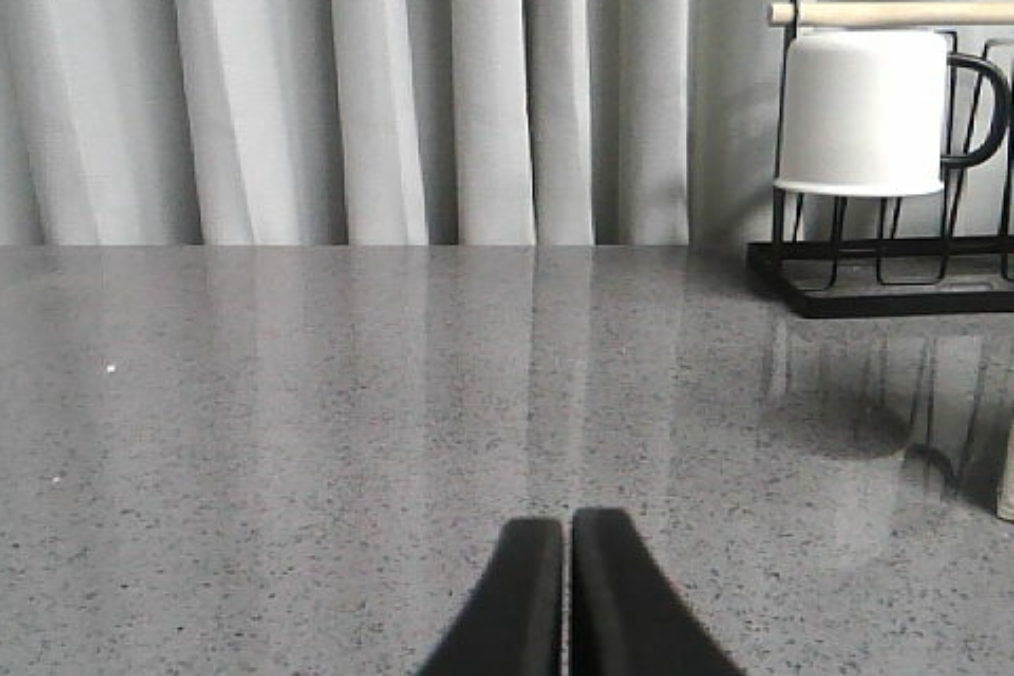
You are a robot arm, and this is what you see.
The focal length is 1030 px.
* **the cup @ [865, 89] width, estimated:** 0.089 m
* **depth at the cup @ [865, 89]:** 0.570 m
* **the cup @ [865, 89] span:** 0.134 m
